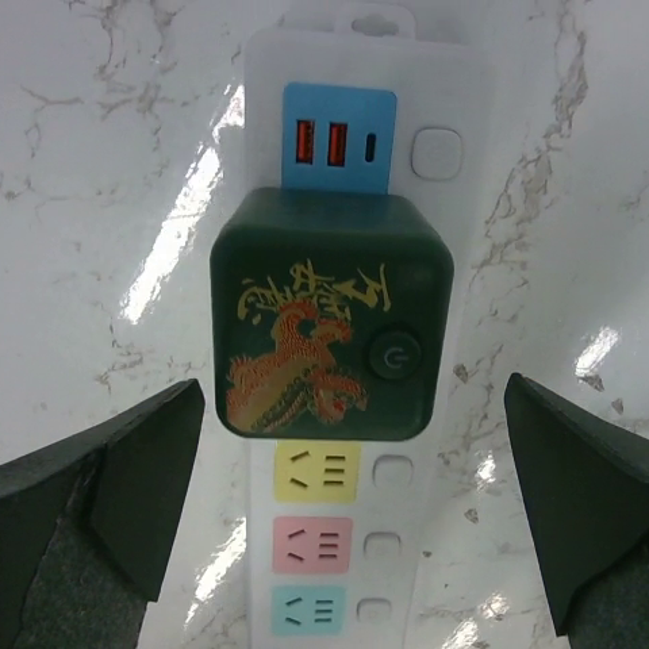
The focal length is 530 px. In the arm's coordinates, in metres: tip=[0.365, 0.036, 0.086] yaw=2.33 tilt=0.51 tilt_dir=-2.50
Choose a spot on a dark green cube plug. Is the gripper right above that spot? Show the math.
Dark green cube plug: pixel (330, 318)
Where the gripper would land: (351, 392)
Offset right in the image ≈ -0.006 m
Offset up in the image ≈ 0.027 m
Image right, in the arm's axes = (cos(yaw), sin(yaw)) = (cos(2.33), sin(2.33)) = (-0.688, 0.725)
Image up, in the arm's axes = (-sin(yaw), cos(yaw)) = (-0.725, -0.688)
Move = offset right * image right + offset up * image up = -0.006 * (-0.688, 0.725) + 0.027 * (-0.725, -0.688) = (-0.015, -0.023) m
New position = tip + move = (0.365, 0.036) + (-0.015, -0.023) = (0.350, 0.013) m
Distance to move = sqrt((-0.015)^2 + (-0.023)^2) = 0.027 m
Lined up (within 0.02 m)? 0.027 >= 0.02, so no
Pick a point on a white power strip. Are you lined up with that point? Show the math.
White power strip: pixel (350, 81)
Where the gripper would land: (351, 392)
Offset right in the image ≈ 0.003 m
Offset up in the image ≈ 0.083 m
Image right, in the arm's axes = (cos(yaw), sin(yaw)) = (cos(2.33), sin(2.33)) = (-0.688, 0.725)
Image up, in the arm's axes = (-sin(yaw), cos(yaw)) = (-0.725, -0.688)
Move = offset right * image right + offset up * image up = 0.003 * (-0.688, 0.725) + 0.083 * (-0.725, -0.688) = (-0.062, -0.055) m
New position = tip + move = (0.365, 0.036) + (-0.062, -0.055) = (0.303, -0.019) m
Distance to move = sqrt((-0.062)^2 + (-0.055)^2) = 0.083 m
Lined up (within 0.02 m)? 0.083 >= 0.02, so no
